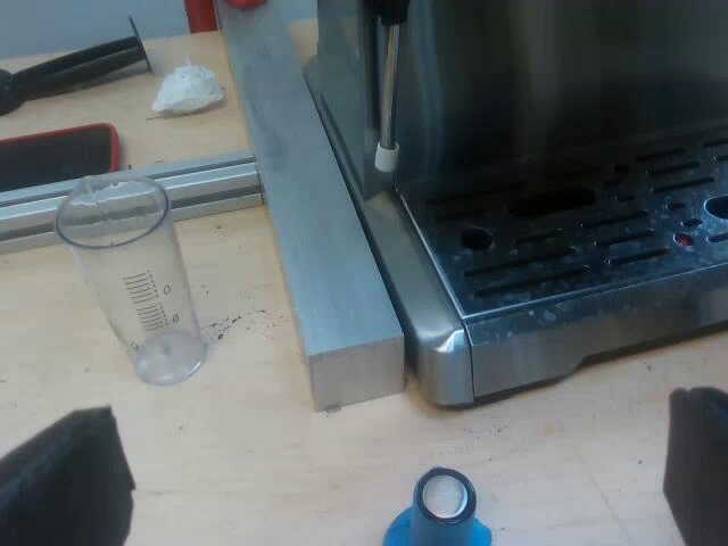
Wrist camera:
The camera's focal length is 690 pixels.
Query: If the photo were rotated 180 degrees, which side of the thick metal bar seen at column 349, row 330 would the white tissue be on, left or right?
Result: right
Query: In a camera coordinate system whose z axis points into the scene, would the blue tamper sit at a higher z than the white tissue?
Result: no
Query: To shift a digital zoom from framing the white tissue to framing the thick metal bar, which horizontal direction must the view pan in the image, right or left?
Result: right
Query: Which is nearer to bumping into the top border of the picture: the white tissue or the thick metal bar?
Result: the white tissue
